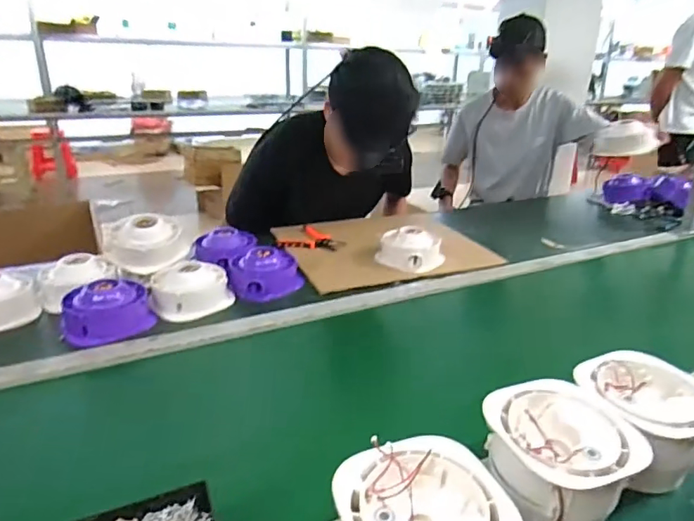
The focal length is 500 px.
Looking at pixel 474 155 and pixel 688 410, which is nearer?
pixel 688 410

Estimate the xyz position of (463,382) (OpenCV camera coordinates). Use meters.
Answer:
(0.320, 0.336, 1.387)

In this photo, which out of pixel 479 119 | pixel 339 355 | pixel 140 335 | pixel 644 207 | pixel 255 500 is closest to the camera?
pixel 140 335

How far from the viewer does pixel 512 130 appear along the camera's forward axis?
6.066 ft

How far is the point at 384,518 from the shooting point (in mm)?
413

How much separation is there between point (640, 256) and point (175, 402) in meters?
1.633

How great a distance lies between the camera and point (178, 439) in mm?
973

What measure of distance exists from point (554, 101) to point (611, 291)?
0.715m

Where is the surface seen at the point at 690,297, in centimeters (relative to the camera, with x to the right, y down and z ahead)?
(127.2, 13.5, 183.2)

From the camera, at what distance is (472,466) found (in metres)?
0.463

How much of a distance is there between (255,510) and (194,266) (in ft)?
1.733

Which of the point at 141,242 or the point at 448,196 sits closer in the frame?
the point at 141,242

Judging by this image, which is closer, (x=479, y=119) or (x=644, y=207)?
(x=644, y=207)

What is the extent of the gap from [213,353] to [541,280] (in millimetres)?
1337

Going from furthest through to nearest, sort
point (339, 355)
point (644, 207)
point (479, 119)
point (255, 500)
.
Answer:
1. point (479, 119)
2. point (644, 207)
3. point (339, 355)
4. point (255, 500)

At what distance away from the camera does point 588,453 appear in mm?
478

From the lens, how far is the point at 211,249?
1062 mm

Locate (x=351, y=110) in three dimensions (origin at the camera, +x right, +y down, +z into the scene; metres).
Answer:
(0.011, -0.330, 1.095)

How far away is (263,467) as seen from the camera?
109.3cm

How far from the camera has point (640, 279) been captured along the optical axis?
1798 mm

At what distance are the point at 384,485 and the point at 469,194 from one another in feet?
5.560

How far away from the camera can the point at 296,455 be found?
1.147 metres

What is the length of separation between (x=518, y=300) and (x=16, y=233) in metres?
1.826
